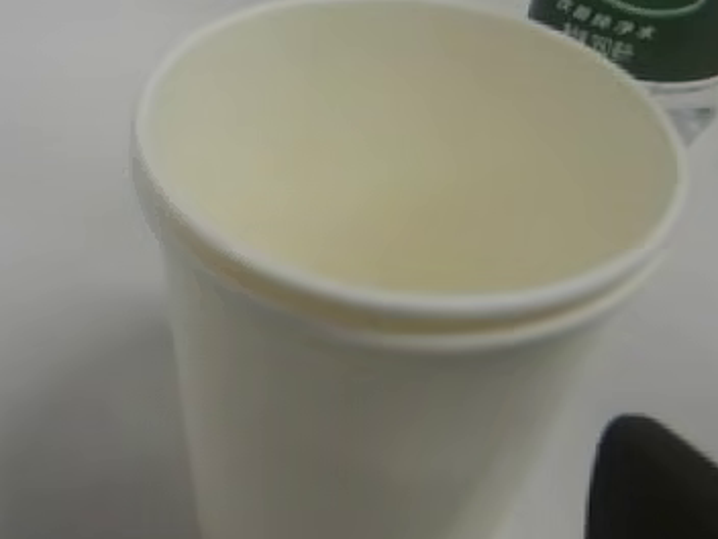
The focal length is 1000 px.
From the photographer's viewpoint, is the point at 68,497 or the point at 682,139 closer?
the point at 68,497

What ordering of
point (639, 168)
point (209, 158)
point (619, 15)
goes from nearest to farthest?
1. point (639, 168)
2. point (209, 158)
3. point (619, 15)

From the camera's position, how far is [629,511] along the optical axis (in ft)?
0.38

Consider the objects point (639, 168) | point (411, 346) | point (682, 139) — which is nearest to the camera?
point (411, 346)

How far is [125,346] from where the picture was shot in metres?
0.21

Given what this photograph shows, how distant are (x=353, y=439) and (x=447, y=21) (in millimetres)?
69

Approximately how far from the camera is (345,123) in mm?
165

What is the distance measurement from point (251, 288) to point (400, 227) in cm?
7.2

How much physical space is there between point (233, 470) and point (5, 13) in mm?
232

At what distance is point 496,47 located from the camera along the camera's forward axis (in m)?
0.15

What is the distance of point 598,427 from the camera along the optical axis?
212mm

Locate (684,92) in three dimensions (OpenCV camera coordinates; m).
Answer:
(0.084, -0.046, 0.269)

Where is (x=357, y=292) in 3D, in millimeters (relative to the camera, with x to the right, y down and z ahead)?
(0, 2, 107)

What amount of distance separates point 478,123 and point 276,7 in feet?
0.12

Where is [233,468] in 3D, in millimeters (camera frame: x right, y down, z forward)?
(-17, 26, 136)

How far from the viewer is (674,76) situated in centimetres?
26.4

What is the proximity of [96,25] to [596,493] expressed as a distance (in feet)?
0.81

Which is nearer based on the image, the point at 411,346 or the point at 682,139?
the point at 411,346

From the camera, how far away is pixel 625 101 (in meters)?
0.14

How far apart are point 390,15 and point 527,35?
0.02 metres

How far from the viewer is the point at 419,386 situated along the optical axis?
0.12 m

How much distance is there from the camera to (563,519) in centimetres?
19.4

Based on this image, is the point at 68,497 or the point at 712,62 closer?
the point at 68,497
